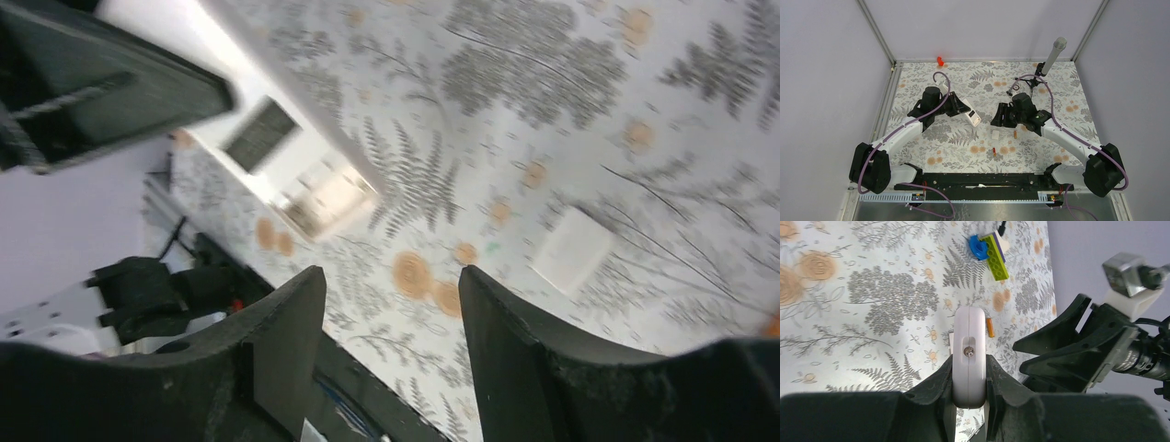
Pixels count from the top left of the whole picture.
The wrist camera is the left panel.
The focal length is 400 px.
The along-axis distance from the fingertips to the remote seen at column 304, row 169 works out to 0.05 m.
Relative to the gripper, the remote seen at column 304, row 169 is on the left.
